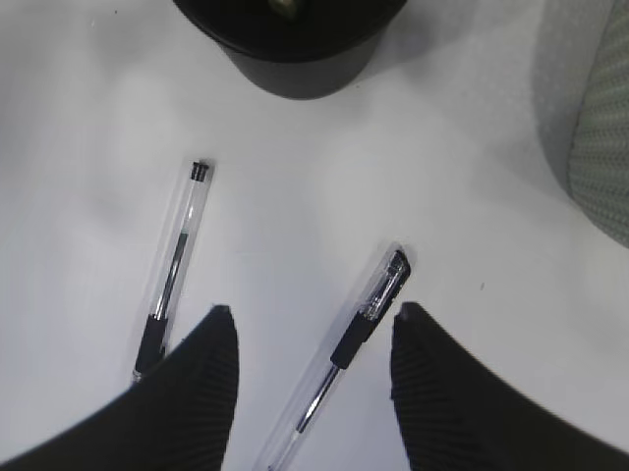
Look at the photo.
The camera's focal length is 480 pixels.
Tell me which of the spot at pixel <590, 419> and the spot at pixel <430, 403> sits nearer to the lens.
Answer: The spot at pixel <430, 403>
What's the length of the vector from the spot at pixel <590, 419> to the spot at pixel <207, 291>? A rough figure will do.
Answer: 9in
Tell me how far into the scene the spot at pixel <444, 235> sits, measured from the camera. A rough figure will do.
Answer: 10in
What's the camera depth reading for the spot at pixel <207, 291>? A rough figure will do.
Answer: 10in
